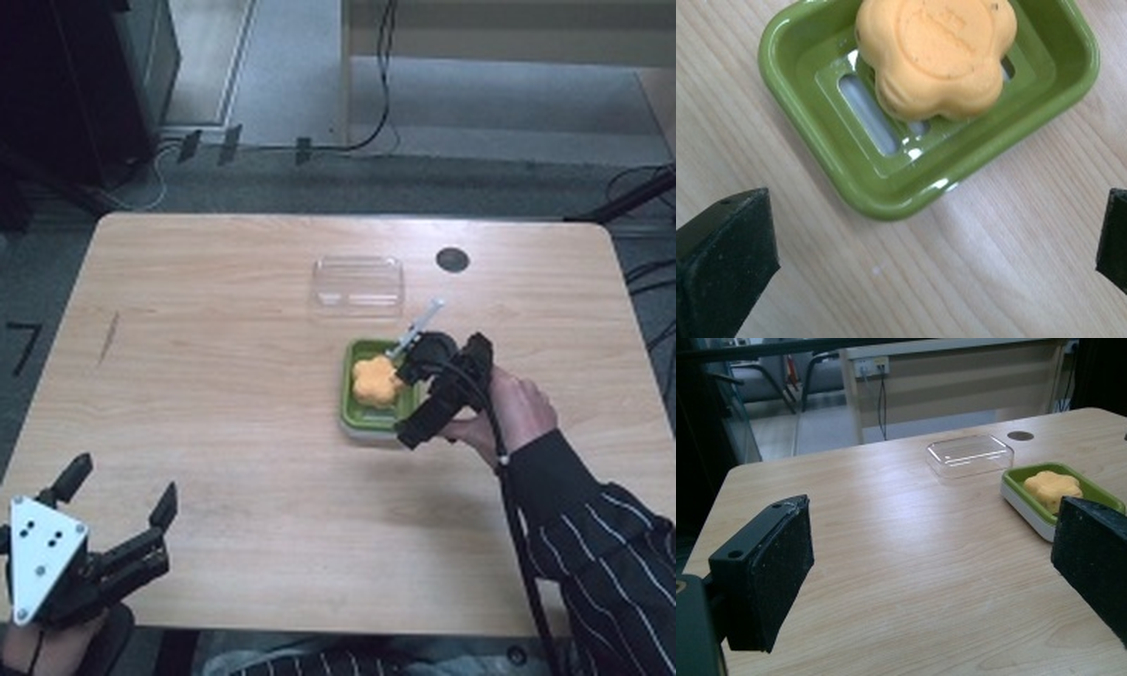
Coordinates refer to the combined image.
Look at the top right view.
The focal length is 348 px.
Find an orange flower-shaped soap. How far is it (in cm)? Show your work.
Location: (936, 51)
Opposite edges: (864, 60), (1001, 60)
Size in the image = 1001 - 864 = 137 px
Physical size ≈ 5.3 cm
Depth = focal length × physical size / size in the image = 348 × 5.3 / 137 = 13.5 cm
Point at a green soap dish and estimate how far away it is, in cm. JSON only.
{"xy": [844, 171], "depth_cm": 12.4}
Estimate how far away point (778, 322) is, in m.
0.162
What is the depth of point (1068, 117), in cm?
19.0
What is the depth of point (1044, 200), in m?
0.185
